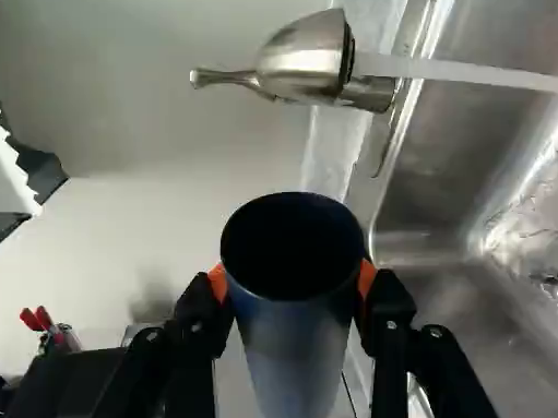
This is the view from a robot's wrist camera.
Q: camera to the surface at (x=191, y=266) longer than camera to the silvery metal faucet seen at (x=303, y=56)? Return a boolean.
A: True
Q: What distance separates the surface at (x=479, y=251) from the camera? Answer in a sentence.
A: The distance between the lens and the surface at (x=479, y=251) is 428 millimeters.
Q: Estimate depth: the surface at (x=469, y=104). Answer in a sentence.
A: In this image, the depth of the surface at (x=469, y=104) is roughly 329 millimeters.
